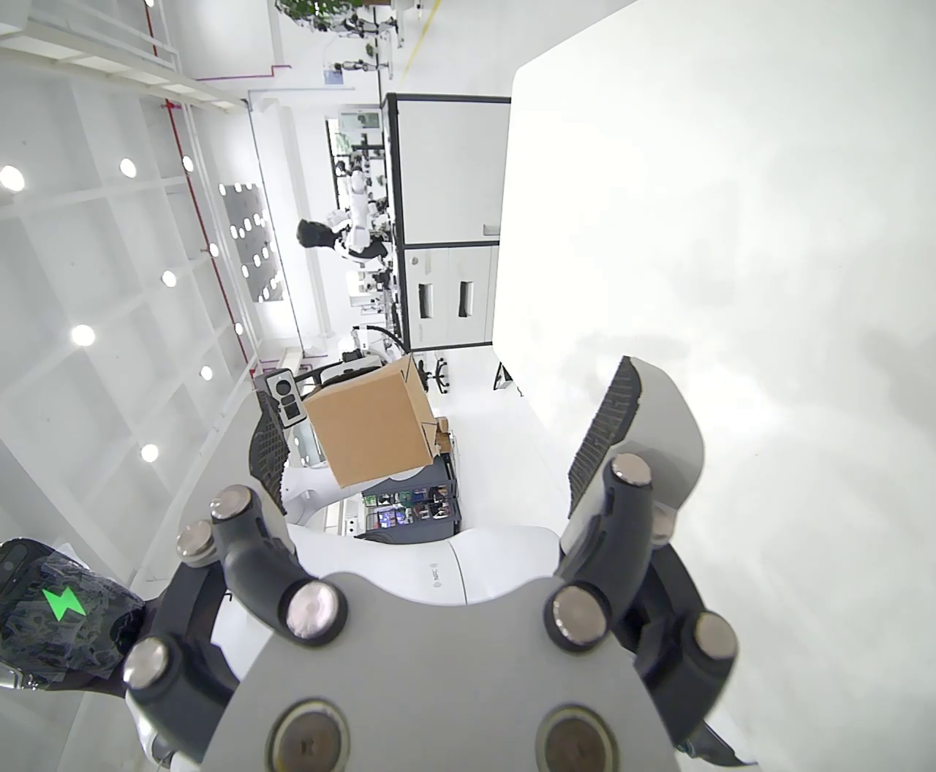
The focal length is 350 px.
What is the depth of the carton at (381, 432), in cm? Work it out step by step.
Actual size ≈ 8.4 cm
Endpoints: (360, 376), (397, 473)
Apparent size = sqrt((397 - 360)^2 + (473 - 376)^2) = 104 px
Distance from the camera = focal length * actual size / apparent size = 350 * 8.4 / 104 = 28.3 cm
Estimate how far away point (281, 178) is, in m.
5.989
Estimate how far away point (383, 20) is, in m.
4.734
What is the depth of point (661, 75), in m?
0.316
